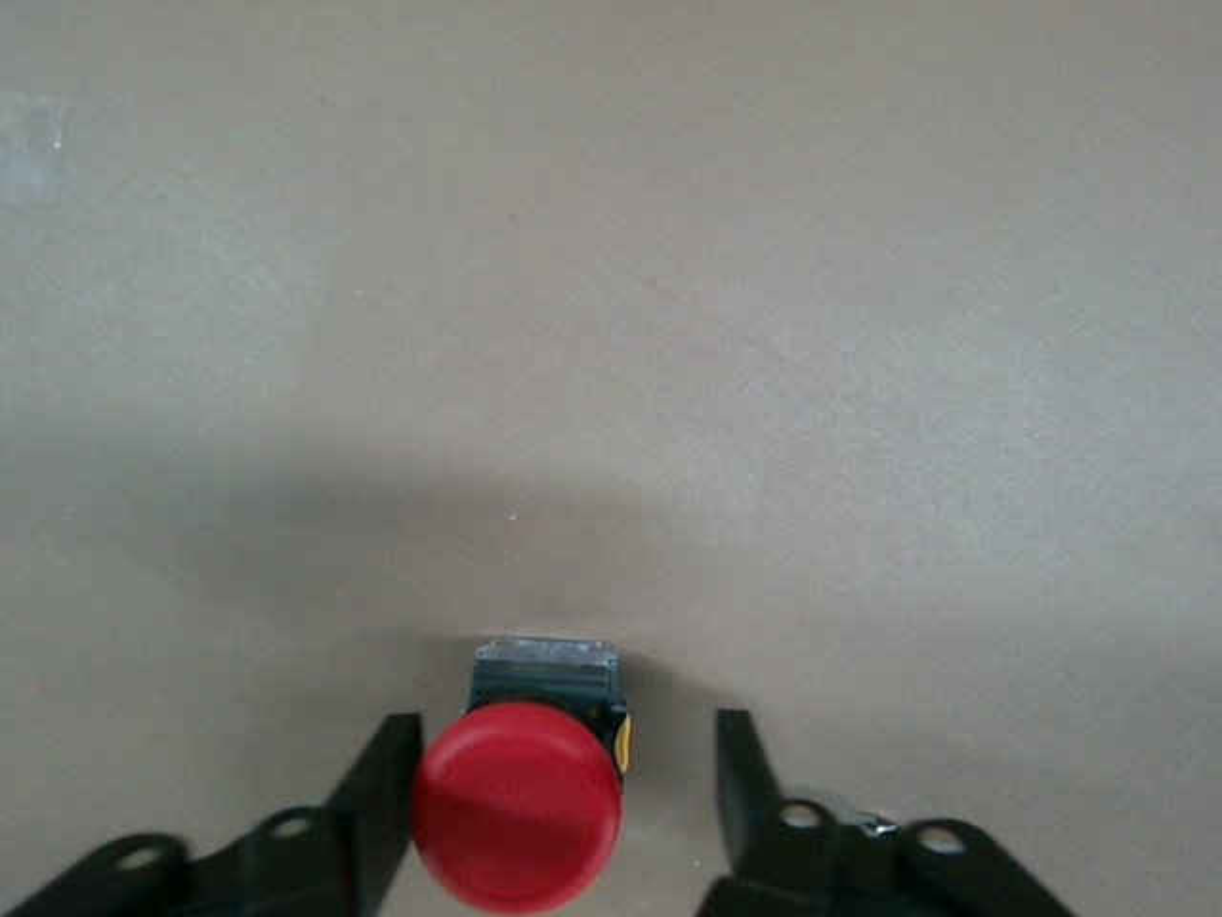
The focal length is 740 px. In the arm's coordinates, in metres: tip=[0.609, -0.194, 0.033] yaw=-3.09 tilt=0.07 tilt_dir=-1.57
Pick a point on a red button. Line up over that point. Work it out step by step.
Red button: at (516, 803)
Where the gripper would land: (570, 746)
Gap right in the picture ~ -0.009 m
Gap up in the picture ~ -0.002 m
Picture right, in the arm's axes = (cos(yaw), sin(yaw)) = (cos(-3.09), sin(-3.09)) = (-0.999, -0.052)
Picture up, in the arm's axes = (-sin(yaw), cos(yaw)) = (0.052, -0.999)
Move = gap right * picture right + gap up * picture up = -0.009 * (-0.999, -0.052) + (-0.002) * (0.052, -0.999) = (0.009, 0.002) m
Goal = tip + move = (0.609, -0.194) + (0.009, 0.002) = (0.618, -0.192) m
Length of the move = sqrt(0.009**2 + 0.002**2) = 0.009 m
Lined up to begin with (within 0.02 m)? 0.009 < 0.02, so yes
